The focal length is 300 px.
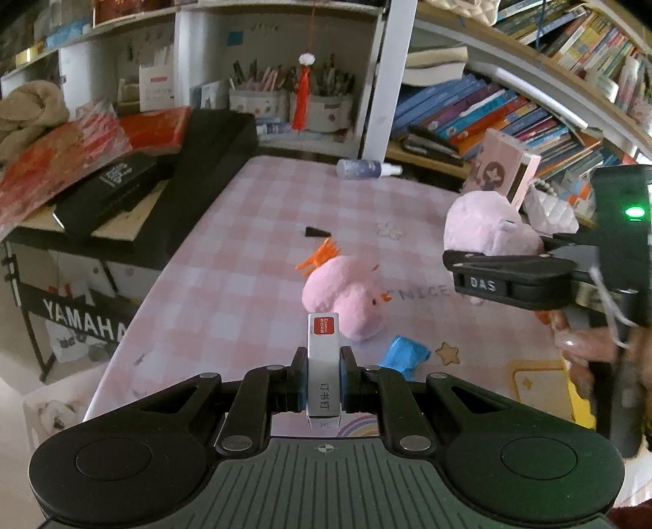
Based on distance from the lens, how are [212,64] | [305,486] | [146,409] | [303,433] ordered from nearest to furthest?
[305,486]
[146,409]
[303,433]
[212,64]

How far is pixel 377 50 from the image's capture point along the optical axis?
402mm

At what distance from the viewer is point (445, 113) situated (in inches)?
19.95

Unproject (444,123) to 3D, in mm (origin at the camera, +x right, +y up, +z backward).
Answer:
(234, 314, -519)

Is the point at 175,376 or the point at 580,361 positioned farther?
the point at 175,376

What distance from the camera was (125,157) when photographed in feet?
1.121

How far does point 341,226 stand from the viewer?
15.26 inches

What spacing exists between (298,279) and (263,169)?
264 millimetres

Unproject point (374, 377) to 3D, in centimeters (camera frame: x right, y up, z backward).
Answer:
(1.5, -3.2, -9.6)

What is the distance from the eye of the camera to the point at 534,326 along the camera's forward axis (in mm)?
307

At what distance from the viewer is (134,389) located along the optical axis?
19.7 centimetres

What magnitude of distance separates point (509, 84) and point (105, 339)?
114.3 cm

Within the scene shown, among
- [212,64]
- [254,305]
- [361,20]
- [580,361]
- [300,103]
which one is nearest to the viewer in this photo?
[580,361]

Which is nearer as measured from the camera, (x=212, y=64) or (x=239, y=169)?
(x=239, y=169)

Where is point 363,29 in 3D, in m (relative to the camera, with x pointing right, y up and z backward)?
(0.086, 0.598, -0.540)

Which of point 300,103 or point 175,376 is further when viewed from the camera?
point 300,103

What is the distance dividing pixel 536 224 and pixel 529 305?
1.520ft

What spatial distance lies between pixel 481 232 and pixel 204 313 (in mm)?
245

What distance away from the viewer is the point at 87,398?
2.324 feet

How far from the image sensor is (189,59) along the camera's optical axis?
473mm

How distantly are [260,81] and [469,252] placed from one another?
2.059 feet

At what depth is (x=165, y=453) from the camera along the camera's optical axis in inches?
2.01

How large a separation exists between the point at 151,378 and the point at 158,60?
0.699 metres
